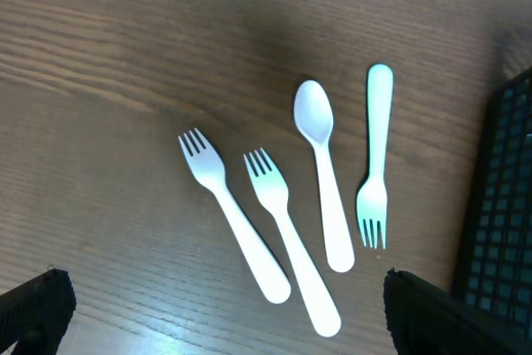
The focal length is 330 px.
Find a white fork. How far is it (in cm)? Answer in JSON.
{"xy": [371, 196], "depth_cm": 27.9}
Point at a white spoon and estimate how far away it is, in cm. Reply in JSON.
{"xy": [315, 118], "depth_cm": 28.6}
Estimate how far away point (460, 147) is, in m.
0.291
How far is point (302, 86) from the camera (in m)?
0.287
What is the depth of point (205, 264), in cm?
27.2
